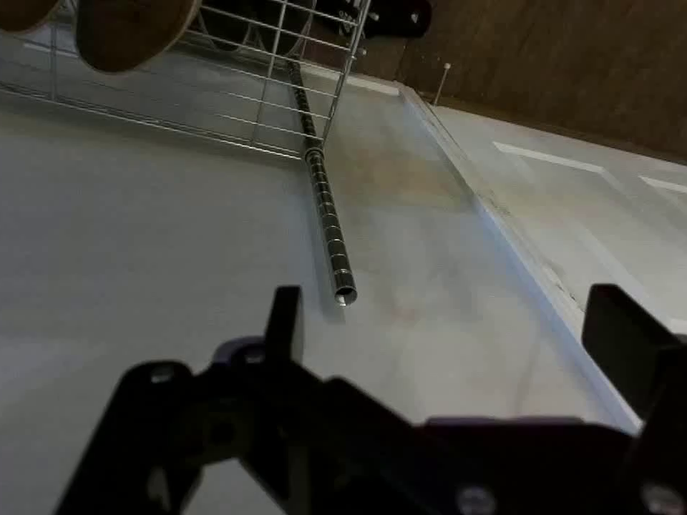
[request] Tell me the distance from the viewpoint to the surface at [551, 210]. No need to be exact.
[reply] I'd say 0.93 m.
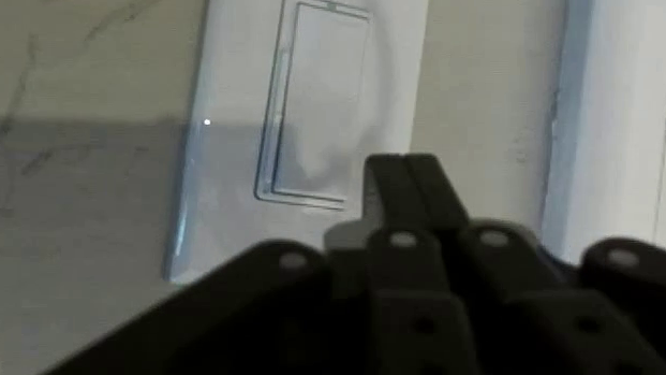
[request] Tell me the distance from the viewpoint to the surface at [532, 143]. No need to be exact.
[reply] I'd say 0.31 m.
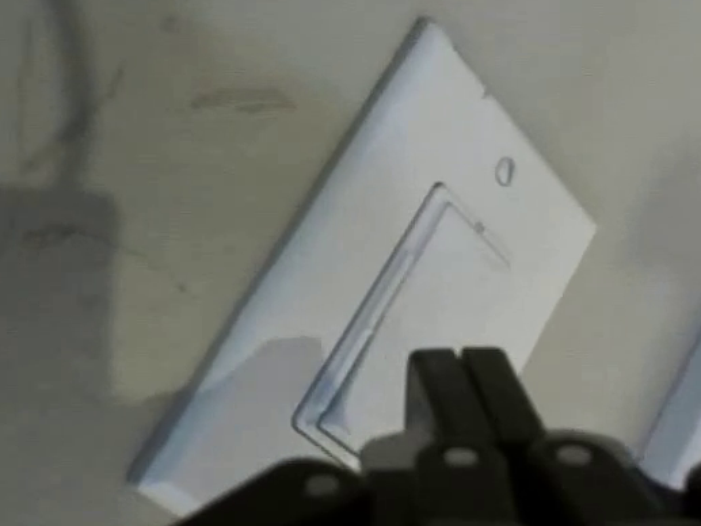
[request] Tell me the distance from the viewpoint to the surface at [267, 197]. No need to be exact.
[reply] I'd say 0.21 m.
